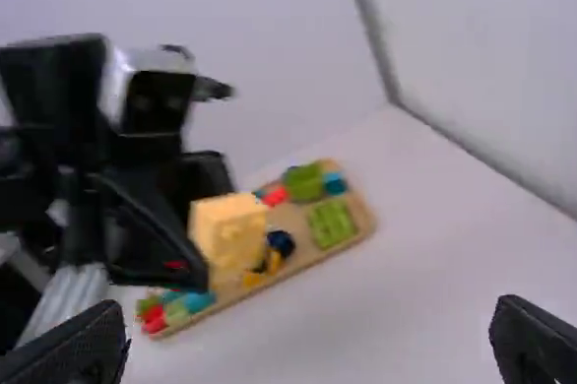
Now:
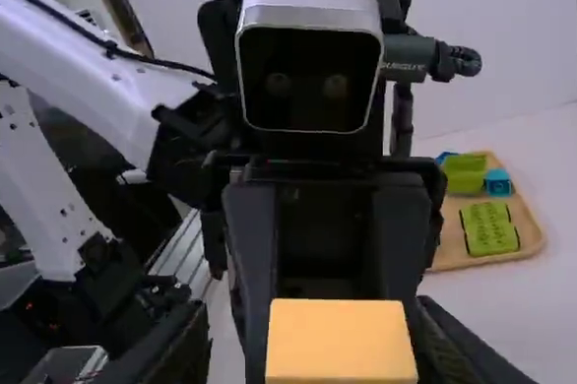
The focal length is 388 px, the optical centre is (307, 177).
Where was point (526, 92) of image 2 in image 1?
[346, 103]
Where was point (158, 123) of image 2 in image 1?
moved
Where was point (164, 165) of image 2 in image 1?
moved
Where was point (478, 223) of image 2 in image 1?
[322, 221]
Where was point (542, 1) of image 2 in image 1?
[337, 29]
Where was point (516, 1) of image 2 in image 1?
[317, 31]
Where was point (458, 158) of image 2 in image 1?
[301, 169]
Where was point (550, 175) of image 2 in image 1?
[374, 167]
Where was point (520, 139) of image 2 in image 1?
[349, 143]
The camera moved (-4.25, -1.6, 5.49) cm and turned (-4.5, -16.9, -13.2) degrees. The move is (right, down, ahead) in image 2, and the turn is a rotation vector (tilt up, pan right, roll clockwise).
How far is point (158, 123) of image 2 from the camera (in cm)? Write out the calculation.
Same point in image 1: it moved, so can't triangulate
Depth: about 24.1 cm
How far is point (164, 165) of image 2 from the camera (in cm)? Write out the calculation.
Same point in image 1: it moved, so can't triangulate
Depth: about 25.2 cm
